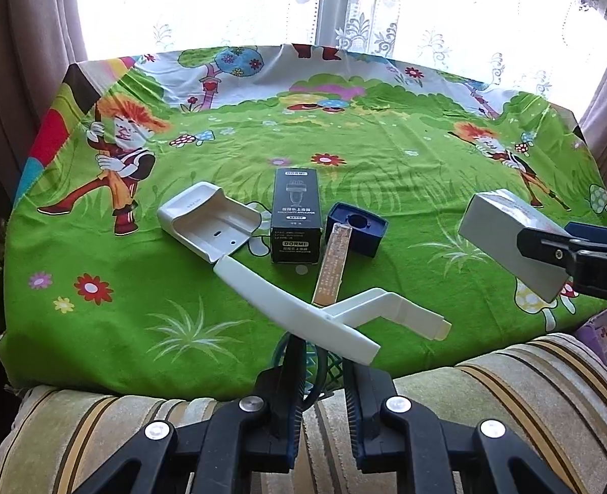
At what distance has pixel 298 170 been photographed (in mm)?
285

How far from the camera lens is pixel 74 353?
17.4 cm

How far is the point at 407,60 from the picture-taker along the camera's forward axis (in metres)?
0.648

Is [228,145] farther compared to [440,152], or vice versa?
[440,152]

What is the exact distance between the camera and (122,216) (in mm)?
290

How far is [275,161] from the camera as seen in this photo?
366mm

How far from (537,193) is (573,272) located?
0.373 m

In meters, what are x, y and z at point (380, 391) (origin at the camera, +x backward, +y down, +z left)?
(-0.082, 0.042, -0.022)

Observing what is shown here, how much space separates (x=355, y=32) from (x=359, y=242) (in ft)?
2.002

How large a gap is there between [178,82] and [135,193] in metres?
0.310

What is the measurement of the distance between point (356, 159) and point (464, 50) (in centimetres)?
59.4

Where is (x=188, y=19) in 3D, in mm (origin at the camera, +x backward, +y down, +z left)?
(-531, -512, 266)

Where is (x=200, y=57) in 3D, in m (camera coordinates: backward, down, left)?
(-0.534, -0.390, 0.215)

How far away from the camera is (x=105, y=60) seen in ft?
1.168

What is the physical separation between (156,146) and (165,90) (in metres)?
0.172

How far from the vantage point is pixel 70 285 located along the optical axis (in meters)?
0.205

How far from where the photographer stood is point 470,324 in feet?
0.754

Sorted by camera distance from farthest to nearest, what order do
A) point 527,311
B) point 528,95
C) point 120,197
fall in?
point 528,95 → point 120,197 → point 527,311

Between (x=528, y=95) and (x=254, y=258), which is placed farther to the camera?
(x=528, y=95)

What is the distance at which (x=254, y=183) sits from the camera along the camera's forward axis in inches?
13.05

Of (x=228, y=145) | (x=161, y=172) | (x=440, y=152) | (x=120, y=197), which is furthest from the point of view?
(x=440, y=152)

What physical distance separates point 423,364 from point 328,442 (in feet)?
0.361

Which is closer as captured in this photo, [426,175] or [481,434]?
[481,434]
